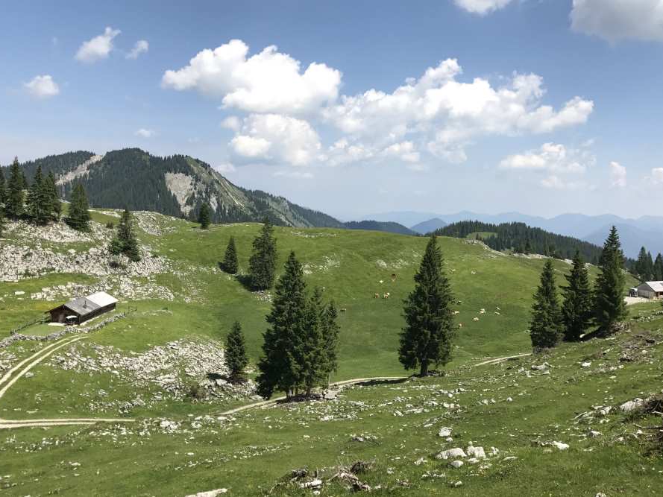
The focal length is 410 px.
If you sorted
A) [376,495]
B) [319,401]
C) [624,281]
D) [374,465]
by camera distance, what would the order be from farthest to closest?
[624,281] > [319,401] > [374,465] > [376,495]

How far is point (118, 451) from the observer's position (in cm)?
3358

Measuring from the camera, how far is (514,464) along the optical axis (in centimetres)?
1771

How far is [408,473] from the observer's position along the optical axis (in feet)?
62.4

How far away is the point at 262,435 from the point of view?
111 feet

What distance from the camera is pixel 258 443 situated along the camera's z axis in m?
31.2

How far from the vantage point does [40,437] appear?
41907mm

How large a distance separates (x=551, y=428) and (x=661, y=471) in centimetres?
974

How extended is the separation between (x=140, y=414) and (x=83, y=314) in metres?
31.5

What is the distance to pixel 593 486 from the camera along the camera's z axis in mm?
14621

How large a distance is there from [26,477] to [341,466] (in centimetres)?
2511

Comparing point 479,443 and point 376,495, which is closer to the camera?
point 376,495

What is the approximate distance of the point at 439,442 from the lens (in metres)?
24.6

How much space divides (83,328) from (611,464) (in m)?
79.1

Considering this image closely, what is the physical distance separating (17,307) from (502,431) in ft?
285

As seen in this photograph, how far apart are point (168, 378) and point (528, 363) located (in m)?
52.1

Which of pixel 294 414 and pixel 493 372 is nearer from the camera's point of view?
pixel 294 414

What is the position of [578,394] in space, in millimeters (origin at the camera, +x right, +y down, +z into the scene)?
(17784, 10537, 28635)

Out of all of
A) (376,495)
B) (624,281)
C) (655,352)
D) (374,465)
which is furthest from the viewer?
(624,281)

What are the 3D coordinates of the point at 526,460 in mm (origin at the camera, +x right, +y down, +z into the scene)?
(8762, 9527, 17882)

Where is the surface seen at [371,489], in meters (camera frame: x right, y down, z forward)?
(1.74, 10.53, 17.64)

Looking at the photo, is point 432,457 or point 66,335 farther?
point 66,335

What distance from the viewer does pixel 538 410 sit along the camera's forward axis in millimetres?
27688
